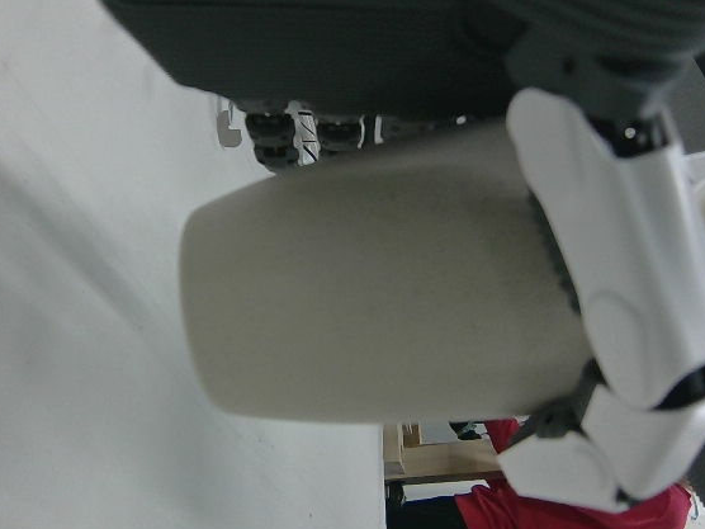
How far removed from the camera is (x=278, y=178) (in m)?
0.128

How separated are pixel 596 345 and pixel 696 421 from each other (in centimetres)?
1.6

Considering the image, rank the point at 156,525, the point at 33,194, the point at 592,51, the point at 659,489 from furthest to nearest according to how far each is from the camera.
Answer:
the point at 156,525, the point at 33,194, the point at 659,489, the point at 592,51

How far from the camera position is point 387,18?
8.0 centimetres

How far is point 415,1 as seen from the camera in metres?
0.077

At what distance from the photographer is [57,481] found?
27.1cm

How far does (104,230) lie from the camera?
33.5 cm

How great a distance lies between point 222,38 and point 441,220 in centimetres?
5.0

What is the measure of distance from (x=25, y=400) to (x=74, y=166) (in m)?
0.128

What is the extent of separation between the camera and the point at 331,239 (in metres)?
0.115

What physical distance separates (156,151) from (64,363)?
0.591 ft

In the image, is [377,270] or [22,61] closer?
[377,270]

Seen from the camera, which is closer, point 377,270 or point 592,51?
point 592,51

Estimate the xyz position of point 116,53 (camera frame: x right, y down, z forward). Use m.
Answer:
(-0.153, -0.136, 0.375)

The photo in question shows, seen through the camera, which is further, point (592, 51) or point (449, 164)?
point (449, 164)

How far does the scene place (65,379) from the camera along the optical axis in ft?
0.936

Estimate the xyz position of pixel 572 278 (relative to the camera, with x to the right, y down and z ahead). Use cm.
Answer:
(3.4, 0.2, 9.1)

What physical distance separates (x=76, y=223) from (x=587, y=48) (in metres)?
0.300

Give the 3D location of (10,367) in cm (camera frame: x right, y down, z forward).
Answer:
(-14.9, 4.5, 25.2)

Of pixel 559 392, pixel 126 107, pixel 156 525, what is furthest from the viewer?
pixel 126 107

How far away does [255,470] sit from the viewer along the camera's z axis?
1.718 ft

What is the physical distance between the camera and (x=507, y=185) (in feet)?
0.350

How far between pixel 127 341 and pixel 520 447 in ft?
0.934
